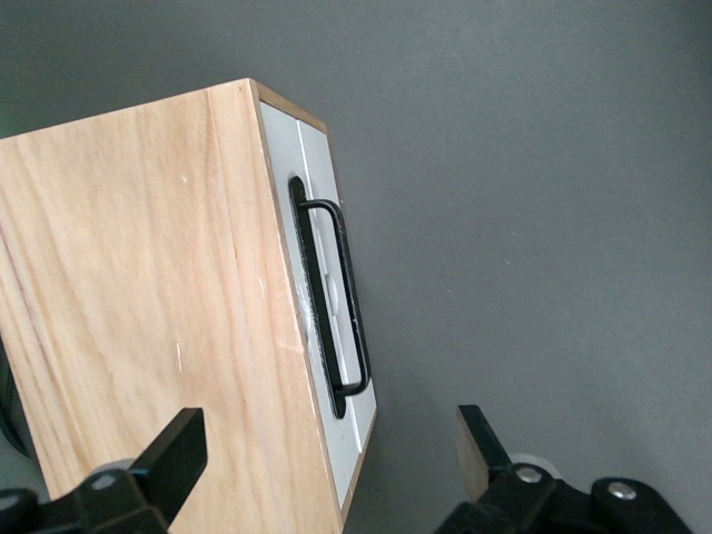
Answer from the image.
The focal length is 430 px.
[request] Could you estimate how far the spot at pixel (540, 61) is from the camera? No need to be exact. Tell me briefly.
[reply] The z-distance from the camera to the spot at pixel (540, 61) is 44 centimetres.
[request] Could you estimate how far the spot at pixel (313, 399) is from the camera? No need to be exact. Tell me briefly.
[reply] The z-distance from the camera to the spot at pixel (313, 399) is 32 centimetres.
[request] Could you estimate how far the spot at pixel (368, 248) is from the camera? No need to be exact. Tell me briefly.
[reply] The z-distance from the camera to the spot at pixel (368, 248) is 51 centimetres.
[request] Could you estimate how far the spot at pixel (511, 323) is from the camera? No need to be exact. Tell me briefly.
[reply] The z-distance from the camera to the spot at pixel (511, 323) is 49 centimetres.
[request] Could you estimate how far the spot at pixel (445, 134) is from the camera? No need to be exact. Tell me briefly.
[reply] The z-distance from the camera to the spot at pixel (445, 134) is 47 centimetres.
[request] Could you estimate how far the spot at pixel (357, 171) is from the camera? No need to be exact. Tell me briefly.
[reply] The z-distance from the camera to the spot at pixel (357, 171) is 50 centimetres.
